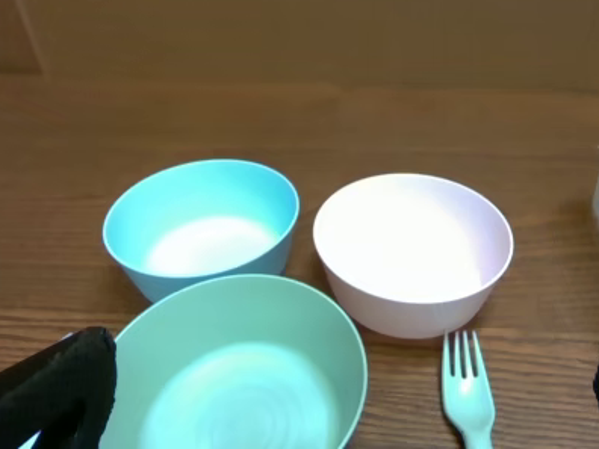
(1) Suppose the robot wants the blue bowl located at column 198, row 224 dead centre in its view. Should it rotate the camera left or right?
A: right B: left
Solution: B: left
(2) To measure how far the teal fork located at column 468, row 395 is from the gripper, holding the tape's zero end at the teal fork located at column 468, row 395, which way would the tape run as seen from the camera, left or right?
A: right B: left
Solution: B: left
